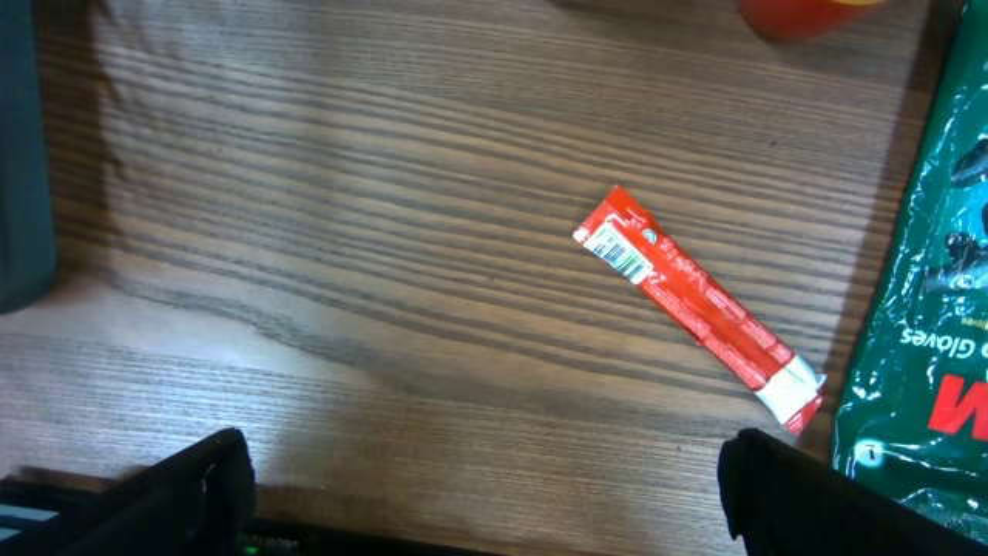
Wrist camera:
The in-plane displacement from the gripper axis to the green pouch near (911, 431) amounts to 0.208 m right and 0.105 m down.
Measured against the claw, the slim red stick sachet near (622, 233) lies right.
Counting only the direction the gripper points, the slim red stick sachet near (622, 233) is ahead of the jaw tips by 0.159 m.
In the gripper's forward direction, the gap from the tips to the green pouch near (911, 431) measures 0.118 m.
